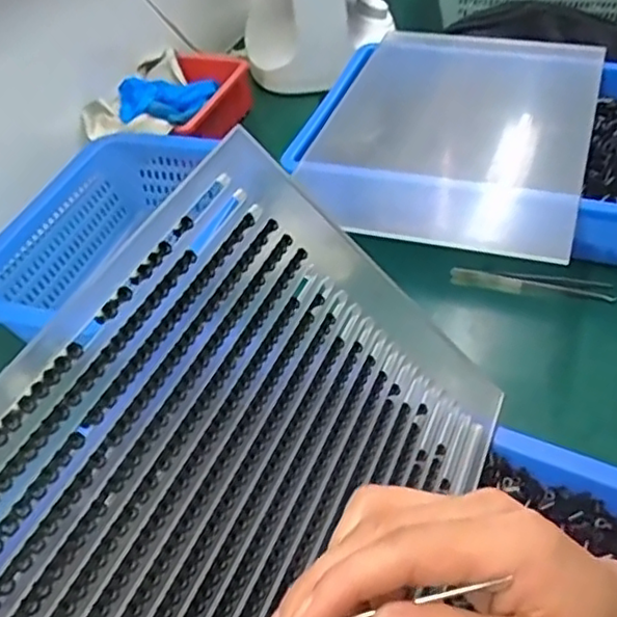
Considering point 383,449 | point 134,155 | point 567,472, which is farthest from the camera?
point 134,155

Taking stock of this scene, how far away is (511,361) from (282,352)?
0.234 meters

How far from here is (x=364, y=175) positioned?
21.72 inches

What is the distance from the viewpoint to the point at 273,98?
31.88 inches

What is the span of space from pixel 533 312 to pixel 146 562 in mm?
385

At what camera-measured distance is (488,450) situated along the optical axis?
397 millimetres

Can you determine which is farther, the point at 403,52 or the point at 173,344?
the point at 403,52

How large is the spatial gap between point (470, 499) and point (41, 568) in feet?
0.481

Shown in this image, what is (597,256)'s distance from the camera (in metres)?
0.544

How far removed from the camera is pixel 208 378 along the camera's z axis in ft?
0.978

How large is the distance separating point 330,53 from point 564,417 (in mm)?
499

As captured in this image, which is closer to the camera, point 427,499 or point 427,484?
point 427,499

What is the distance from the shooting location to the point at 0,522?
0.764 feet

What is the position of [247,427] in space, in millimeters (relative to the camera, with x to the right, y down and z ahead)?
(-26, 52, 301)

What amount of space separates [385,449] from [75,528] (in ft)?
0.511

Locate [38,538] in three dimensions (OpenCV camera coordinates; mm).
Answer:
(-90, 78, 238)

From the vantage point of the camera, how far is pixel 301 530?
300 mm

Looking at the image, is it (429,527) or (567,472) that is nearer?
(429,527)

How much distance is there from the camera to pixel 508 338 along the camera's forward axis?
1.668 feet

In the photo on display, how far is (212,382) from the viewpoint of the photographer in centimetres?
29.9

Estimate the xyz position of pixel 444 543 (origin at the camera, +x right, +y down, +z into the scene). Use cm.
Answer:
(4.2, 7.3, 20.6)

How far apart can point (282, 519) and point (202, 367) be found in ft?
0.244

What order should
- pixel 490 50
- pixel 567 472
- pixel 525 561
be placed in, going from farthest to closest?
1. pixel 490 50
2. pixel 567 472
3. pixel 525 561
